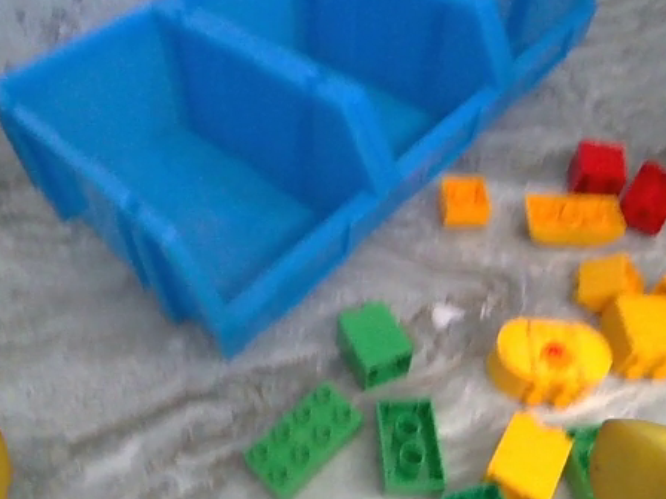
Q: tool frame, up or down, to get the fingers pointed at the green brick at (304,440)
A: Down.
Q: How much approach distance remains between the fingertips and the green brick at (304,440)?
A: 174 millimeters forward.
